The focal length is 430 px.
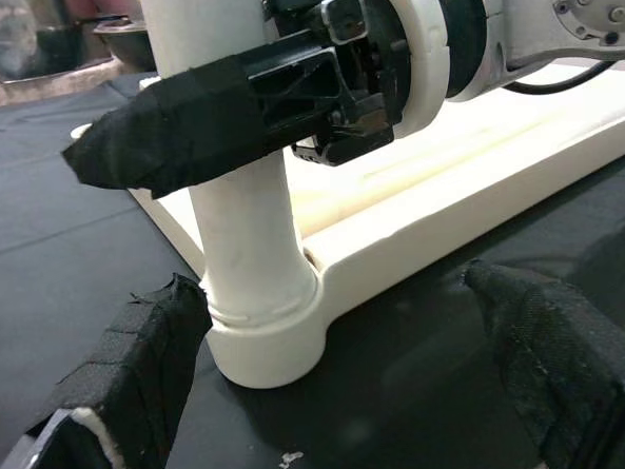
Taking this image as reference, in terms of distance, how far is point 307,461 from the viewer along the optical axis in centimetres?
15.7

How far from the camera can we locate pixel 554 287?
0.078m

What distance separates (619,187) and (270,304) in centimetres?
28.3

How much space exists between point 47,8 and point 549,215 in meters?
1.124

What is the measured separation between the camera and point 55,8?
0.982m

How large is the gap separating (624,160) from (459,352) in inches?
10.30

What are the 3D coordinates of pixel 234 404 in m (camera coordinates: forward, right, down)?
(0.180, -0.033, 0.072)

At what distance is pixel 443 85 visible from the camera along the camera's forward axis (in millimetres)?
138

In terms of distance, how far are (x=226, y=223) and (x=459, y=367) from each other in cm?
11.9

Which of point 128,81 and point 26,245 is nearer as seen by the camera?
point 26,245

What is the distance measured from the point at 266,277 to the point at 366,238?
59 mm

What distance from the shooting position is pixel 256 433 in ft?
0.552

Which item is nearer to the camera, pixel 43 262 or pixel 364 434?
pixel 364 434

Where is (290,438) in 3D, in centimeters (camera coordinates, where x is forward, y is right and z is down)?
(16.5, -0.9, 7.9)

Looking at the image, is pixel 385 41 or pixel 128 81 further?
pixel 128 81

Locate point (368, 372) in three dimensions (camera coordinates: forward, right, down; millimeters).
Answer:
(188, 24, 61)

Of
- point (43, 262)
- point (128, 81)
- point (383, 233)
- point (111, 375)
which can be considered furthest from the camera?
point (128, 81)

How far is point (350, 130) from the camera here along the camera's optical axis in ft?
0.403

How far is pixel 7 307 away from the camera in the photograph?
252mm

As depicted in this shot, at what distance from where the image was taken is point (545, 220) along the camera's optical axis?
280 millimetres

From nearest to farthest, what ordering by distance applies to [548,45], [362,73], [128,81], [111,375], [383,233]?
[111,375]
[362,73]
[548,45]
[383,233]
[128,81]

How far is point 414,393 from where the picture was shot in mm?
177

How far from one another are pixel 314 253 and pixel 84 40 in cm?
111.7
